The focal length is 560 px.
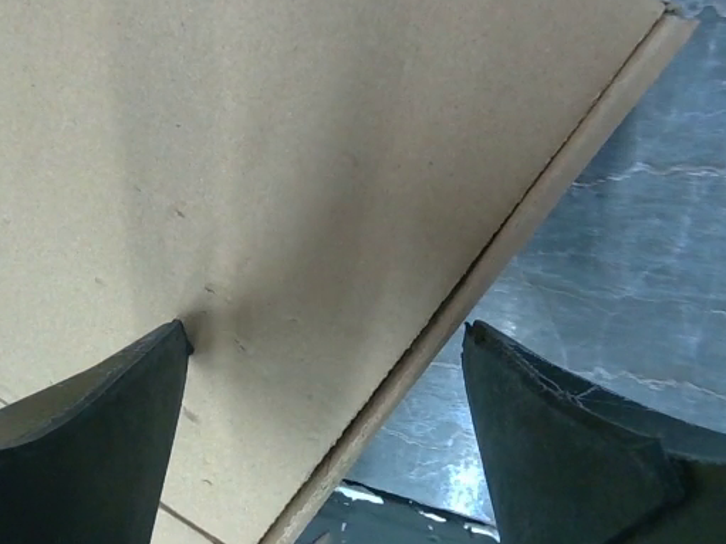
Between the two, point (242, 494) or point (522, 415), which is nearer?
point (522, 415)

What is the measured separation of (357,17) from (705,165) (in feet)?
0.346

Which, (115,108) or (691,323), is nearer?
(115,108)

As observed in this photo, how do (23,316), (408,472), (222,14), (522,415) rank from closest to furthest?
(522,415)
(222,14)
(23,316)
(408,472)

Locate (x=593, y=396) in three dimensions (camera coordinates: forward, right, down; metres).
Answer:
(0.095, 0.039, 0.021)

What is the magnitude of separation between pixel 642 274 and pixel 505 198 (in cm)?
6.9

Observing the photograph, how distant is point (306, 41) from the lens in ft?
0.425

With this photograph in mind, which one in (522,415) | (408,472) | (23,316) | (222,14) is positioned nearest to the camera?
(522,415)

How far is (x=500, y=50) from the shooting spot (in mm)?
120

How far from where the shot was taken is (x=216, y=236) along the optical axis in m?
0.153

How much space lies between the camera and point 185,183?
149 millimetres

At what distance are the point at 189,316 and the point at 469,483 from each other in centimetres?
12.6

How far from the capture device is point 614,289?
0.176 m

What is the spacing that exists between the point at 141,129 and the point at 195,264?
40 millimetres

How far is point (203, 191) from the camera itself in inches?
5.87

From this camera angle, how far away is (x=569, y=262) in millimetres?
176

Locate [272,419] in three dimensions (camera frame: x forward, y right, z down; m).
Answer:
(0.169, -0.028, 0.045)

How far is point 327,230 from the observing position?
5.72 inches

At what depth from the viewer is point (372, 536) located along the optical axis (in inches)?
9.19

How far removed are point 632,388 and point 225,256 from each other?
5.43 inches

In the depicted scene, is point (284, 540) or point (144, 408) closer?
point (144, 408)

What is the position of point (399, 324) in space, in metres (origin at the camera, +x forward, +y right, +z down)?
(0.148, 0.010, 0.014)

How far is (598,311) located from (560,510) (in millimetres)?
103
